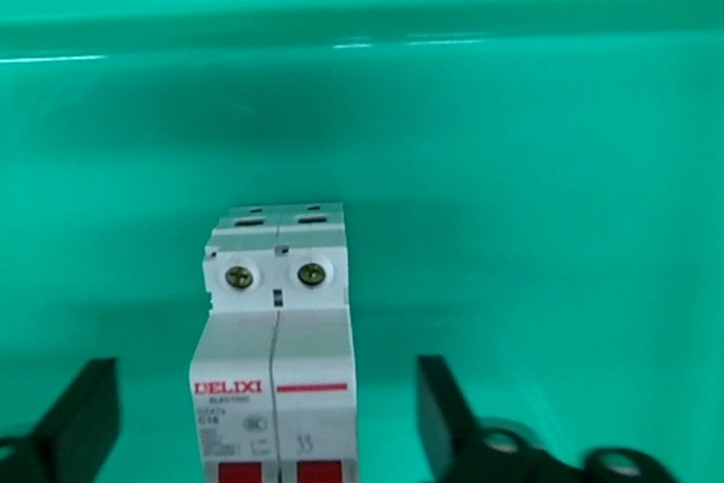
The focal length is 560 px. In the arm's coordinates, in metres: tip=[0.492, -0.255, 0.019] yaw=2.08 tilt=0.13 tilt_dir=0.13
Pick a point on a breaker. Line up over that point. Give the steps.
Breaker: pixel (273, 367)
Going straight down, the gripper lands at: (266, 371)
Gap right in the image ~ 0.006 m
Gap up in the image ~ 0.027 m
Image right, in the arm's axes = (cos(yaw), sin(yaw)) = (cos(2.08), sin(2.08)) = (-0.487, 0.873)
Image up, in the arm's axes = (-sin(yaw), cos(yaw)) = (-0.873, -0.487)
Move = gap right * image right + gap up * image up = 0.006 * (-0.487, 0.873) + 0.027 * (-0.873, -0.487) = (-0.026, -0.008) m
Goal = tip + move = (0.492, -0.255) + (-0.026, -0.008) = (0.466, -0.263) m
Length of the move = sqrt((-0.026)**2 + (-0.008)**2) = 0.027 m
Lined up to begin with (within 0.02 m)? 0.027 >= 0.02, so no
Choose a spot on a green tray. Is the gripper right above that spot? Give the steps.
Green tray: pixel (527, 113)
Going straight down, the gripper lands at: (266, 371)
Gap right in the image ~ 0.078 m
Gap up in the image ~ 0.072 m
Image right, in the arm's axes = (cos(yaw), sin(yaw)) = (cos(2.08), sin(2.08)) = (-0.487, 0.873)
Image up, in the arm's axes = (-sin(yaw), cos(yaw)) = (-0.873, -0.487)
Move = gap right * image right + gap up * image up = 0.078 * (-0.487, 0.873) + 0.072 * (-0.873, -0.487) = (-0.101, 0.033) m
Goal = tip + move = (0.492, -0.255) + (-0.101, 0.033) = (0.391, -0.222) m
Length of the move = sqrt((-0.101)**2 + 0.033**2) = 0.106 m
Lined up (within 0.02 m)? 0.106 >= 0.02, so no
